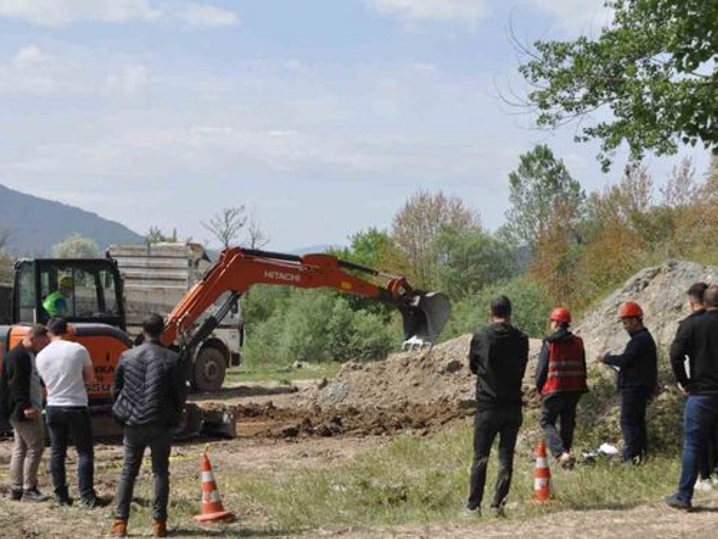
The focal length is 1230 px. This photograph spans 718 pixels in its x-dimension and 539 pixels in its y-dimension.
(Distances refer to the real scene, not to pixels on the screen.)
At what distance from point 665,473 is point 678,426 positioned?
1.93 metres

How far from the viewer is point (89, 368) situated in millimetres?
11628

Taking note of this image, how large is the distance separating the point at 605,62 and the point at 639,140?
1421 millimetres

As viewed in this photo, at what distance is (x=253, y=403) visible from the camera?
78.5ft

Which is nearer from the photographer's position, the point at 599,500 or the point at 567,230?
the point at 599,500

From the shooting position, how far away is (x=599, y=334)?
20677 millimetres

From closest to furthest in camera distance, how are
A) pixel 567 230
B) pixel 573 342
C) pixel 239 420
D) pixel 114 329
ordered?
pixel 573 342, pixel 114 329, pixel 239 420, pixel 567 230

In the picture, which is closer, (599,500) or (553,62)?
(599,500)

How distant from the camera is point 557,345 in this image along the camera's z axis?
12339mm

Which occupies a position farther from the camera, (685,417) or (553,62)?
(553,62)

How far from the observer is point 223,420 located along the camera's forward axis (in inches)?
722

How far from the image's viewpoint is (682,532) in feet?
29.9

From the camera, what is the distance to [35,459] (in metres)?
11.9

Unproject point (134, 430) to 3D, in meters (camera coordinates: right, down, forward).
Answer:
(-1.82, 1.30, 9.97)

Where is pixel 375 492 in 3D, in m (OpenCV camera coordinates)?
(0.16, 2.18, 12.01)

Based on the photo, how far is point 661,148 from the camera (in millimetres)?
18635

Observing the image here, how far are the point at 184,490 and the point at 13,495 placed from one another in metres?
1.69

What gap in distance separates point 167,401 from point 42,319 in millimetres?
9906

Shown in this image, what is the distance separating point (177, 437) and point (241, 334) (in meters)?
12.8

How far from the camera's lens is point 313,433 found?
18.6 metres

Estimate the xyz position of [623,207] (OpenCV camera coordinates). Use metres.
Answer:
(12.26, -2.86, 56.47)

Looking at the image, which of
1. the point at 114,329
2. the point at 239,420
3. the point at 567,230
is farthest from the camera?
the point at 567,230

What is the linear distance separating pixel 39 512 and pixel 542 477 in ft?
15.1
